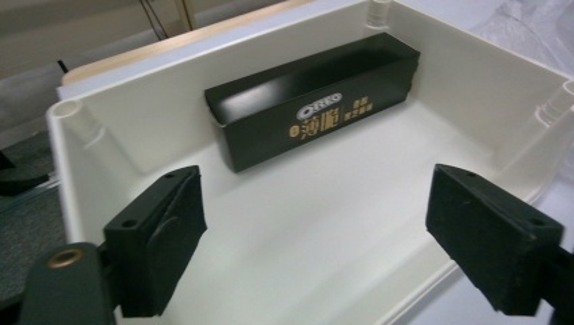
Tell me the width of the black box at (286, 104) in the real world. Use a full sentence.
The black box at (286, 104) is approximately 7 cm in width.
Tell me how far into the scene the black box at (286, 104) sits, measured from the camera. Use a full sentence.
The range from the camera to the black box at (286, 104) is 22 cm.
